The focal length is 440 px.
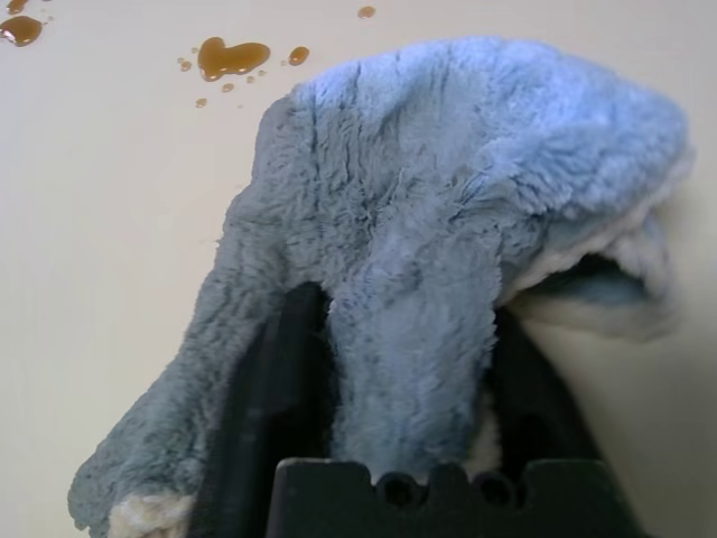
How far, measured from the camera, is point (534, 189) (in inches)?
3.60

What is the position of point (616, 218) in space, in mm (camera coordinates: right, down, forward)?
(58, -11, 97)

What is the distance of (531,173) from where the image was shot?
92mm

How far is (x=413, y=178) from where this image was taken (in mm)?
109

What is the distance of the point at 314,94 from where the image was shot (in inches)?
4.82

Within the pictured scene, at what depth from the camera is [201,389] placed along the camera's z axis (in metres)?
0.10

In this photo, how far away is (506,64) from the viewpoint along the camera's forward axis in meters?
0.11

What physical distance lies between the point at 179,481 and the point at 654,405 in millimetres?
116

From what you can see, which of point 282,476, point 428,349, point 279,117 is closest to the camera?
point 282,476

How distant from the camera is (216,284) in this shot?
0.374ft

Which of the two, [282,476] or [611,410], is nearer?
[282,476]

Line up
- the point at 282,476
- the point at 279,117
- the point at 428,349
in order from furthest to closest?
the point at 279,117, the point at 428,349, the point at 282,476

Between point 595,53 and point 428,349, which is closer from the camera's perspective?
point 428,349

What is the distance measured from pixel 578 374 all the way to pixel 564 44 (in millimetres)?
118

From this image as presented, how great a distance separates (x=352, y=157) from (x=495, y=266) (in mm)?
49

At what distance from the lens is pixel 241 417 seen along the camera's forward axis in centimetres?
7.5

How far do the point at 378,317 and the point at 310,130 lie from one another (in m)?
0.06

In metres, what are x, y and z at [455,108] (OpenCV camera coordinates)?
(0.026, -0.041, 0.112)

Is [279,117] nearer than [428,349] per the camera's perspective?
No

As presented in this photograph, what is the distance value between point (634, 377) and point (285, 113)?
11.8 cm

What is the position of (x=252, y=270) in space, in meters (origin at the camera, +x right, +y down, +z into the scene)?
(-0.026, 0.001, 0.115)

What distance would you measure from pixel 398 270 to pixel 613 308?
6.2cm

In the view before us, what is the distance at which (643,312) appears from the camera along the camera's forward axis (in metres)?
0.11
